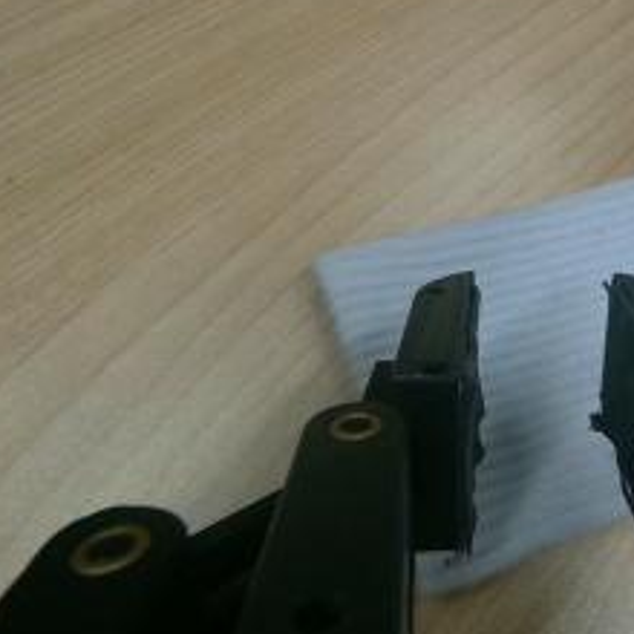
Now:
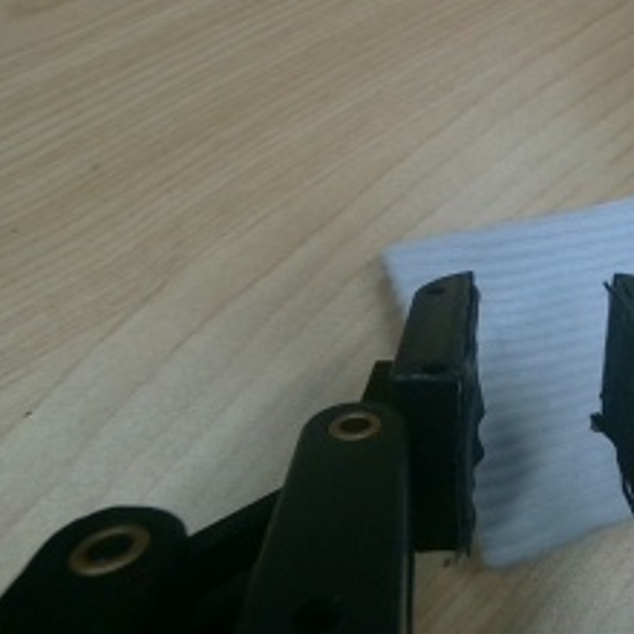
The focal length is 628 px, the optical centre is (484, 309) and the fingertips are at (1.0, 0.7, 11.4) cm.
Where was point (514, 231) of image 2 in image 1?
[458, 234]
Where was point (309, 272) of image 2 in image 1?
[240, 284]
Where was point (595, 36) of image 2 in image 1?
[545, 21]
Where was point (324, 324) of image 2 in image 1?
[256, 339]
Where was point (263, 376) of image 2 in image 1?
[191, 397]
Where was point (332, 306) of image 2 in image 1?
[265, 320]
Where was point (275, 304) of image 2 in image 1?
[203, 320]
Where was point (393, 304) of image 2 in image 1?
[327, 315]
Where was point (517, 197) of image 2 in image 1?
[461, 196]
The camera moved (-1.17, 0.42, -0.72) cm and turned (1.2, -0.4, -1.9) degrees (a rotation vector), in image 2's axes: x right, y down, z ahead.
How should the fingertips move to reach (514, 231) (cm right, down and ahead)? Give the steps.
Same point in image 1: (458, 234)
Lens distortion: small
Without the rotation = (458, 234) rotated by (-1.2, 0.4, 1.9) degrees = (465, 247)
Disparity in x = 465 - 514 = -49 px
Pixels from centre = 465 - 484 = -19 px
Depth = (focal length × move right - pixels from centre × move ahead) / disparity = (628 × (-1.17) - (-19) × (-0.72)) / (-49) = (-734.76 - 13.68) / (-49) = -748.44 / (-49) = 15.3 cm
Right of the camera = (x - centre x) × depth / focal length = (514 - 484) × 15.3 / 628 = 0.7 cm
Down from the camera = (y - centre y) × depth / focal length = (231 - 309) × 15.3 / 628 = -1.9 cm
From the fingertips = (right, down, depth) - fingertips = (0.7, -1.9, 15.3) - (1.0, 0.7, 11.4) = (-0.3, -2.6, 3.9) cm
Between the fingers? no
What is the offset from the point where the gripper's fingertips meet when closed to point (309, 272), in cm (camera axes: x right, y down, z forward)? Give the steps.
Same point in image 1: (240, 284)
Lens distortion: small
Without the rotation = (240, 284) rotated by (-1.2, 0.4, 1.9) degrees = (246, 289)
Disparity in x = 246 - 309 = -63 px
Pixels from centre = 246 - 484 = -238 px
Depth = (focal length × move right - pixels from centre × move ahead) / disparity = (628 × (-1.17) - (-238) × (-0.72)) / (-63) = (-734.76 - 171.36) / (-63) = -906.12 / (-63) = 14.4 cm
Right of the camera = (x - centre x) × depth / focal length = (309 - 484) × 14.4 / 628 = -4.0 cm
Down from the camera = (y - centre y) × depth / focal length = (272 - 309) × 14.4 / 628 = -0.8 cm
From the fingertips = (right, down, depth) - fingertips = (-4.0, -0.8, 14.4) - (1.0, 0.7, 11.4) = (-5.0, -1.5, 3.0) cm
Between the fingers? no
